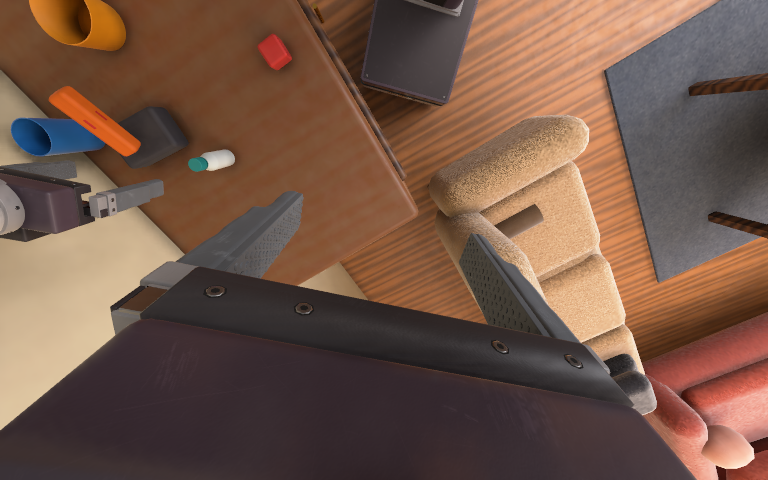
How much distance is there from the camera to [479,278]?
157mm

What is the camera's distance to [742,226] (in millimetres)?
1540

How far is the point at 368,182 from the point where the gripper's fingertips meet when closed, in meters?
0.539

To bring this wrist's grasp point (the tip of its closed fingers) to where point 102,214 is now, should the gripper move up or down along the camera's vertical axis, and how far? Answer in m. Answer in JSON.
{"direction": "up", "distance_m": 0.024}

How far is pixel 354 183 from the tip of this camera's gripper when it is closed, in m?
0.542

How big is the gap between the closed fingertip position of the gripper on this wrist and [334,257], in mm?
616

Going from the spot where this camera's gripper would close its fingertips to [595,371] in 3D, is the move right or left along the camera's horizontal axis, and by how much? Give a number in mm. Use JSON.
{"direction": "right", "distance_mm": 54}

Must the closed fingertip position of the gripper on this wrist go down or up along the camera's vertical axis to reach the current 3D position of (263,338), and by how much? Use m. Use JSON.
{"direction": "down", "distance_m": 0.027}

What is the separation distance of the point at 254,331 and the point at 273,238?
0.083 meters

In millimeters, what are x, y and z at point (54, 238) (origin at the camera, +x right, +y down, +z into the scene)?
(-623, -3, 528)

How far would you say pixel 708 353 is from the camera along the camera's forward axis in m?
1.665

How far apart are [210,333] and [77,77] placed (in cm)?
90.9

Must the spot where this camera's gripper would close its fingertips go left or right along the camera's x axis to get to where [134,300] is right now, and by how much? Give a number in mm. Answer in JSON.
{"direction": "left", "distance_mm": 63}

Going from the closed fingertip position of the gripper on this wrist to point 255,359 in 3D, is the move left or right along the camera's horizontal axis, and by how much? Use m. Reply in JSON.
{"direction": "left", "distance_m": 0.024}

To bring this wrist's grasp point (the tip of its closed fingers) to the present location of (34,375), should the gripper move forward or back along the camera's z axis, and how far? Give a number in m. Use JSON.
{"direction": "forward", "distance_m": 0.235}

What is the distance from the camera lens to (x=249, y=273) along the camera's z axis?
0.369 feet

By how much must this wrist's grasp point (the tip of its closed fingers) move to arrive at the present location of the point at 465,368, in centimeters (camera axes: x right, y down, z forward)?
(1.8, 3.5, -12.3)

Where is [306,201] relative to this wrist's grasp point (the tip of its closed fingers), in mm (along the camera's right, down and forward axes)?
(-200, -93, 534)

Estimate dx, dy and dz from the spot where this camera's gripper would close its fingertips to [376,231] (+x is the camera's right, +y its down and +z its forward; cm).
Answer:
(-2.1, -1.6, 57.1)

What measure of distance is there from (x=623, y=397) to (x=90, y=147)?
93.4cm
